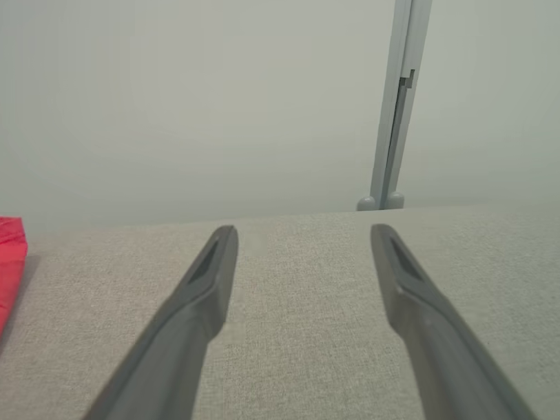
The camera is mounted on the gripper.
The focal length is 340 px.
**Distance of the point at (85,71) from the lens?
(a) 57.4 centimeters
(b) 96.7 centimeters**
(a) 57.4 centimeters

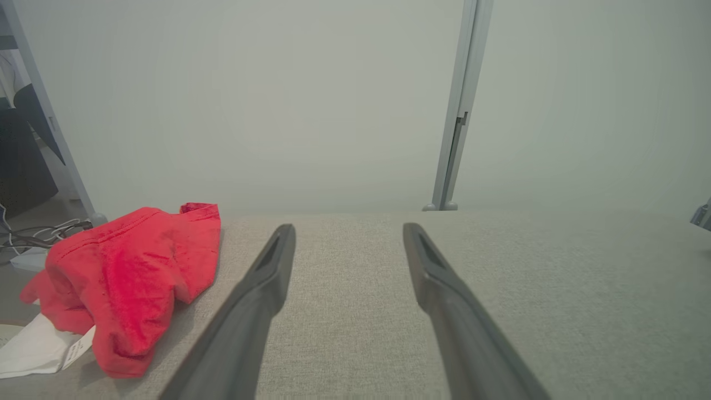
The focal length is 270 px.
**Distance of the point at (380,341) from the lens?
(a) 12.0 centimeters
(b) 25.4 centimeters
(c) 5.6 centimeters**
(b) 25.4 centimeters

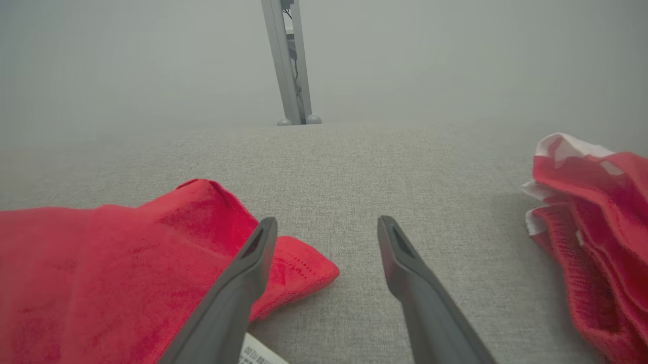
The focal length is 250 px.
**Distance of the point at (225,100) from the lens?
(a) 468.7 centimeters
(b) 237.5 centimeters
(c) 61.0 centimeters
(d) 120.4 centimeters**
(c) 61.0 centimeters

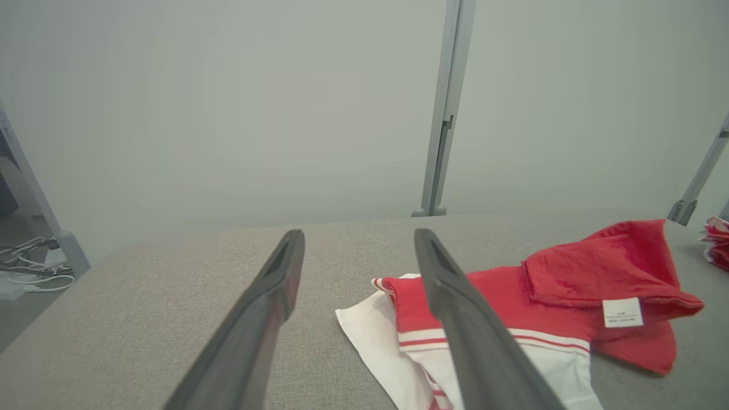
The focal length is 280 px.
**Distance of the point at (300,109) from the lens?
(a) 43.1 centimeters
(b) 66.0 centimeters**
(b) 66.0 centimeters

